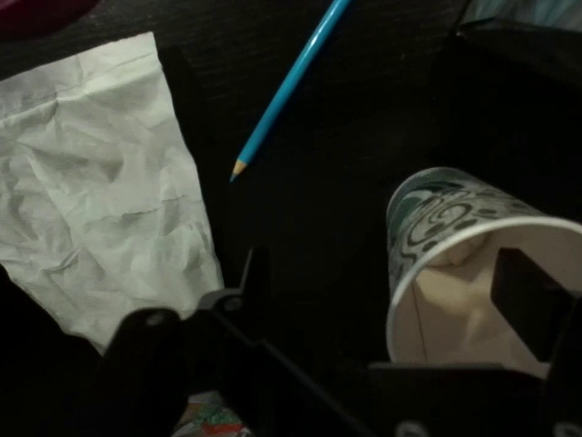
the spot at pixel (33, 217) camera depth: 275 mm
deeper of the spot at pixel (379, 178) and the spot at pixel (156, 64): the spot at pixel (379, 178)
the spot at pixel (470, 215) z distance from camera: 158 mm
